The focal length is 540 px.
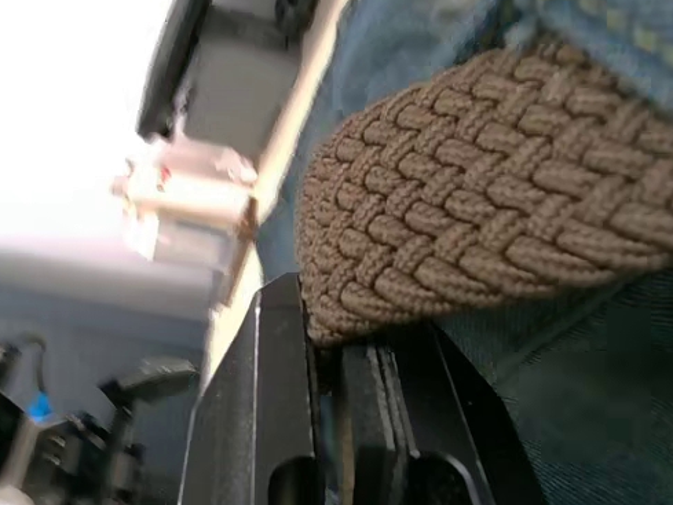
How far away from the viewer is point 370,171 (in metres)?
0.07

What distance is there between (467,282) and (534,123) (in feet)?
0.06

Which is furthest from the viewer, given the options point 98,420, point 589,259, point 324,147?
point 98,420

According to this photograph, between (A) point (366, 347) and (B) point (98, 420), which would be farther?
(B) point (98, 420)

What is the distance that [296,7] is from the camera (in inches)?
23.64

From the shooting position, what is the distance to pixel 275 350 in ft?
0.21

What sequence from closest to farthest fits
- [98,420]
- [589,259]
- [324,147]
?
1. [589,259]
2. [324,147]
3. [98,420]

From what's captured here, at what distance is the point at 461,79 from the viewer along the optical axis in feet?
0.22

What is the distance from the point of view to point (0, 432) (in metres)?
0.26

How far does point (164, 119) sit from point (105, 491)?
0.54 m

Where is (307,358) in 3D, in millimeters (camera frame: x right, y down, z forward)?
(-3, 13, 64)

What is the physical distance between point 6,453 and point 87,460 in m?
0.05

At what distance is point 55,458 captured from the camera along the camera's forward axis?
292mm

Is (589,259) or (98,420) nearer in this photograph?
(589,259)

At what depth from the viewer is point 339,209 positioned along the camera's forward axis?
7.1 centimetres

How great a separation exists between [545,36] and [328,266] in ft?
0.12

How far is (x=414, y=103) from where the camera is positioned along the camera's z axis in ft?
0.23

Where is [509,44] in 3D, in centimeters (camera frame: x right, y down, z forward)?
(2.2, -2.6, 6.9)

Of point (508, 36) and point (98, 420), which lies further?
point (98, 420)

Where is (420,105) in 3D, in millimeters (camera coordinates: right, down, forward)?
(11, -19, 69)

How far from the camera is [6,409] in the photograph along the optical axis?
0.863 ft

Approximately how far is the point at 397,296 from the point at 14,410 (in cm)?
28.2
